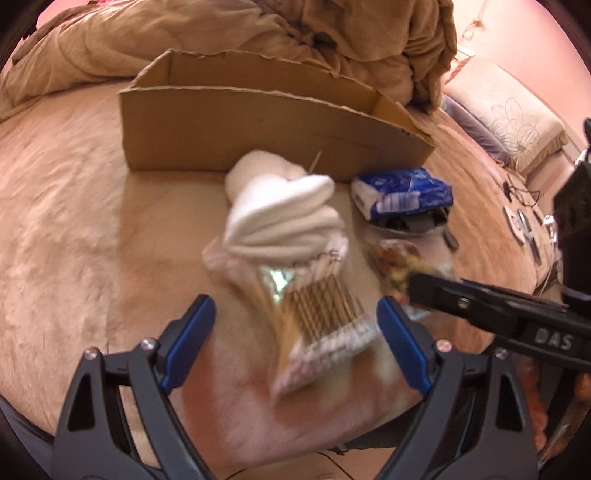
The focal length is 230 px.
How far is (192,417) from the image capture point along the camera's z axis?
0.262 ft

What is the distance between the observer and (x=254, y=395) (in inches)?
3.80

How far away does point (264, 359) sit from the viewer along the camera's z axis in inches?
4.19

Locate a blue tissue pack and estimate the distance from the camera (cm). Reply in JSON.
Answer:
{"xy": [403, 193], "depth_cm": 13.5}

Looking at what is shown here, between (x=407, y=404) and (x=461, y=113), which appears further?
(x=461, y=113)

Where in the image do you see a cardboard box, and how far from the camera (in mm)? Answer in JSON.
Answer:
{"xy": [258, 122], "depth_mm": 124}

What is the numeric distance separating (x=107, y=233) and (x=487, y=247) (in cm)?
39.3

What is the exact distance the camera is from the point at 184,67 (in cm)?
15.8

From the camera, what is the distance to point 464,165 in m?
0.385

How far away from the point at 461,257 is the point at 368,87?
0.221 metres

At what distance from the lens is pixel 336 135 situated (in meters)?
0.143

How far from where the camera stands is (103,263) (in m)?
0.097

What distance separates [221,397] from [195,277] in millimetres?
67

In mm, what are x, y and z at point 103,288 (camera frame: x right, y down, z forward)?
(-106, 27, 91)

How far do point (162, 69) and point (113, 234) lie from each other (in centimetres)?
15.3

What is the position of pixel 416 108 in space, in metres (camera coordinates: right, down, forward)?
(0.384, -0.410, 0.551)

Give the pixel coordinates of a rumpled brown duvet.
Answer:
(258,37)

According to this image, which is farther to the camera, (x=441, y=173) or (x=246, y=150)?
(x=441, y=173)

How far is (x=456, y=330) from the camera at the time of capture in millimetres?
149

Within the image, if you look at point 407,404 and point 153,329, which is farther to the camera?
point 407,404
